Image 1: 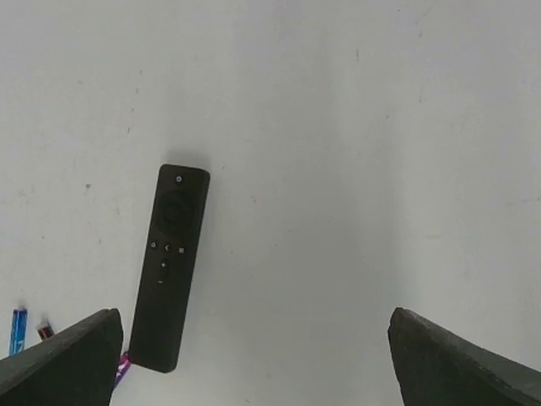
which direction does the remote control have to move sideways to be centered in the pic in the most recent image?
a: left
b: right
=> b
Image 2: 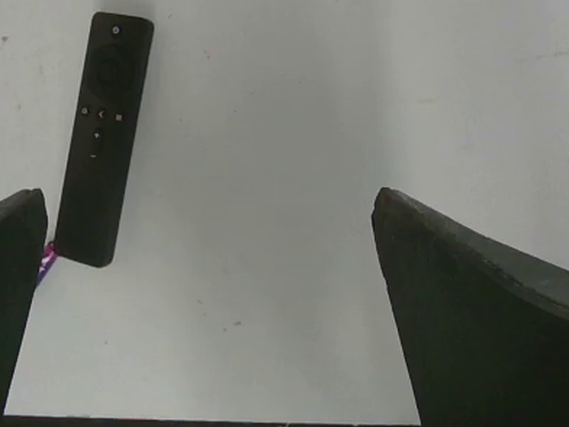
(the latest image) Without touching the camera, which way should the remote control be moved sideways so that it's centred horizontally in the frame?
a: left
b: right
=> b
